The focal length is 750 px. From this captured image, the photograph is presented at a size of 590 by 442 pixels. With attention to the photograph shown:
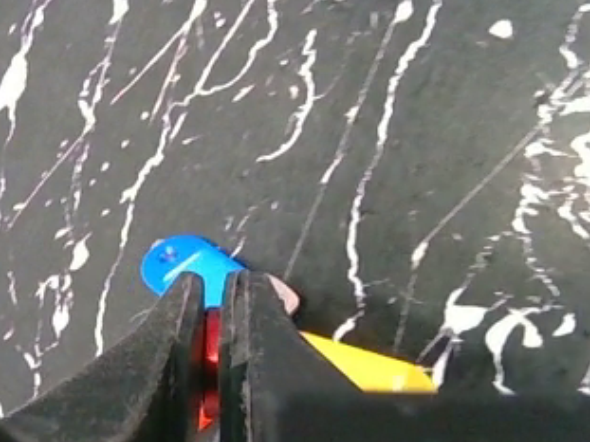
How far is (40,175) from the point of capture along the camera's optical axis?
250 mm

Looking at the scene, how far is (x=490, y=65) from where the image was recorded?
0.630 feet

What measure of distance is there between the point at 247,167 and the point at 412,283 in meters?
0.059

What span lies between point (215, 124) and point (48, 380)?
147 mm

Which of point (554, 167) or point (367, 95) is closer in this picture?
point (554, 167)

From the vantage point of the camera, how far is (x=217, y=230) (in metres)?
0.222

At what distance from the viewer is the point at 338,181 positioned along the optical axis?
0.679 ft

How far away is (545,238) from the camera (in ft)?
0.605

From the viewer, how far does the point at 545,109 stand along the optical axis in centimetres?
18.6

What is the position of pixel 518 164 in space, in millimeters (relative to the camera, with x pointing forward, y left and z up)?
(188, -55, 14)

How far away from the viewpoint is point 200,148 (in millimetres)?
226

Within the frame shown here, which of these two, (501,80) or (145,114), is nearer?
(501,80)

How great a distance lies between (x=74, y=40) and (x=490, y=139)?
0.142m

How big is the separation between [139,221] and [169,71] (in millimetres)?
48

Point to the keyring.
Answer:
(205, 351)

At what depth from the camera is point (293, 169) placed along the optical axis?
0.697 ft

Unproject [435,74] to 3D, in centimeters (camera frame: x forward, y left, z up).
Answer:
(19.7, -3.7, 3.8)

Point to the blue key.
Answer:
(181, 258)

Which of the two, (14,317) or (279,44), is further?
(14,317)
